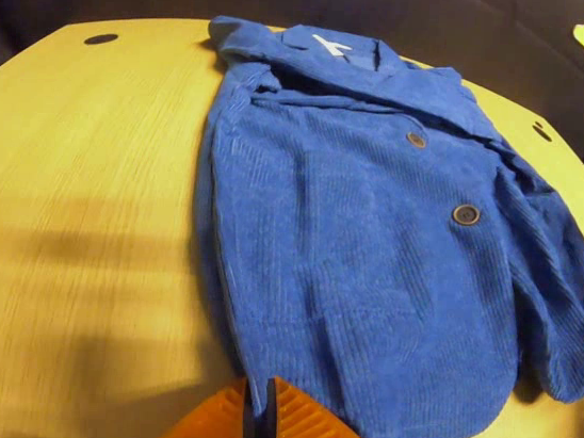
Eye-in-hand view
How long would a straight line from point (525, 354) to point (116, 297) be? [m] 0.285 m
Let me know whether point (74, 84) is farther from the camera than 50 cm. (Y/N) N
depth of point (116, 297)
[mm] 168 mm
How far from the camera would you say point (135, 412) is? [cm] 12.9 cm
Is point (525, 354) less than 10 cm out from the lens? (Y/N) N
